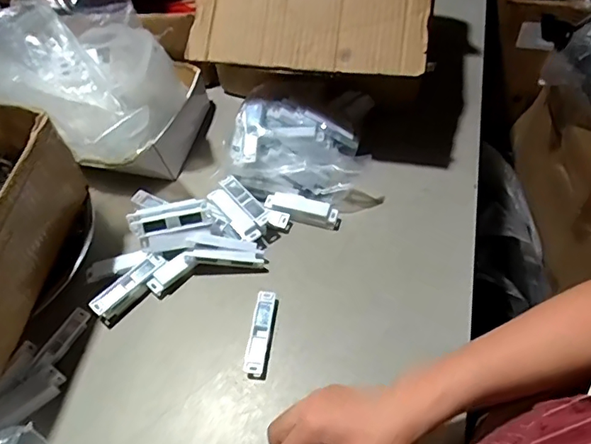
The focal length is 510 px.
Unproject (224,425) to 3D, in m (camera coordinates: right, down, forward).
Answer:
(-0.069, 0.200, 0.498)

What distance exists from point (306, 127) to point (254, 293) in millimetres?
220

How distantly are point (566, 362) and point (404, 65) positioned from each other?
1.143 ft

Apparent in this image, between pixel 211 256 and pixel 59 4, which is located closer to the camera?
pixel 211 256

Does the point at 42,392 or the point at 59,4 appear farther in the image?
the point at 59,4

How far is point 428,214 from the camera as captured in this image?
2.109ft

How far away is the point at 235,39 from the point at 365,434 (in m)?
0.462

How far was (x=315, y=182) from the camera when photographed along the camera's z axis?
0.646 m

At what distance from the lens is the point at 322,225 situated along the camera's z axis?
0.634 meters

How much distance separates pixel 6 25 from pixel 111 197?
250mm

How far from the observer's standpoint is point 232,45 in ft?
2.009

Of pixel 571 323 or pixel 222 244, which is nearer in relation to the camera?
pixel 571 323

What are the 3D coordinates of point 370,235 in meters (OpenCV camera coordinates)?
(0.093, 0.017, 0.622)

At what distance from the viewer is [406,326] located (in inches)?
21.89

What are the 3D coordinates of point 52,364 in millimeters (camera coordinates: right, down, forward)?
(-259, 152, 541)

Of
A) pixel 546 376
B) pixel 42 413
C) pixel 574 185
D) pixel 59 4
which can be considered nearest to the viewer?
pixel 546 376

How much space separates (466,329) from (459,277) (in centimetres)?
6.8

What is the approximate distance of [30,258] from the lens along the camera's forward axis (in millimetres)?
502

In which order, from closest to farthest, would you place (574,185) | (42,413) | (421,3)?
(42,413)
(421,3)
(574,185)

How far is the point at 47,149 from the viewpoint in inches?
19.85

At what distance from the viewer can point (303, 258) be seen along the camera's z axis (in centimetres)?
61.6

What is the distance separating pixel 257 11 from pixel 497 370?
476 mm

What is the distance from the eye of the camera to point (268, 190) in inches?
25.77
